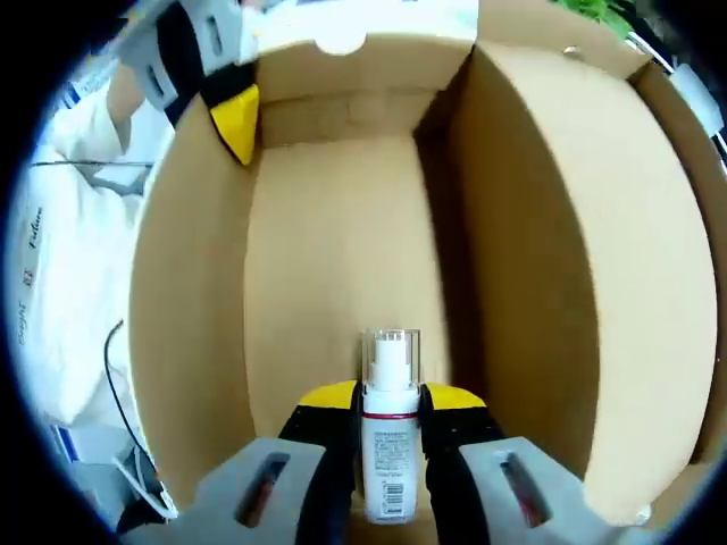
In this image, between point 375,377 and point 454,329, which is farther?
point 454,329

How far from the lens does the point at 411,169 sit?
0.519 ft

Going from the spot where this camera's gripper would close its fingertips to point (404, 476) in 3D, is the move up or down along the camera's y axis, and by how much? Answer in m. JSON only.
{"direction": "down", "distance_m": 0.041}

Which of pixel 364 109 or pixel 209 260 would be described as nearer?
pixel 209 260

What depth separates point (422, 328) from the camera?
5.32 inches

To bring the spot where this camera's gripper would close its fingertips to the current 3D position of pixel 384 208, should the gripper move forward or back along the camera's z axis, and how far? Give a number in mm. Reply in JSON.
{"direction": "forward", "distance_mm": 23}

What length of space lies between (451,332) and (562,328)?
7.4cm

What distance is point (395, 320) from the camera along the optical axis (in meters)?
0.136

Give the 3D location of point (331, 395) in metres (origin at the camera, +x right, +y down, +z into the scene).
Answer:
(-0.022, 0.050, 0.090)

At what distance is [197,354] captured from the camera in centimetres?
7.9

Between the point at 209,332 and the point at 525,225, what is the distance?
6.00 inches

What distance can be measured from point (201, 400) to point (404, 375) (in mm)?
96

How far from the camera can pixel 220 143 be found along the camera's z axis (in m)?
0.098

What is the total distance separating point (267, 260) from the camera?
142 millimetres

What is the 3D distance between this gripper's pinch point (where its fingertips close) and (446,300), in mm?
51

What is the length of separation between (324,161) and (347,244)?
6.9 centimetres

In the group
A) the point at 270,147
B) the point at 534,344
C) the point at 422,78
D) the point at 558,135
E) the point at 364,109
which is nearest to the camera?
the point at 558,135

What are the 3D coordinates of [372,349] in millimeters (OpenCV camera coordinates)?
(-5, 33, 106)

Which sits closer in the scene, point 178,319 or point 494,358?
point 178,319

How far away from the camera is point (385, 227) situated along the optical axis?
0.148 meters

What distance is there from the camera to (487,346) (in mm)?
123

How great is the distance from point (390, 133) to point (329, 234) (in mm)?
91

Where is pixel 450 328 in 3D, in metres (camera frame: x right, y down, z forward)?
(0.040, 0.031, 0.135)

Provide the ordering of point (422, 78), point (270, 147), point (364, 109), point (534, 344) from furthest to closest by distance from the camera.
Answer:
point (270, 147)
point (364, 109)
point (422, 78)
point (534, 344)

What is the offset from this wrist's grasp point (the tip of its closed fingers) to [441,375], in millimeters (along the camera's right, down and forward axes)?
(23, 2, 0)

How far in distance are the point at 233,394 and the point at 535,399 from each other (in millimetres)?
150

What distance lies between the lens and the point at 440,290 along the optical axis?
0.461 feet
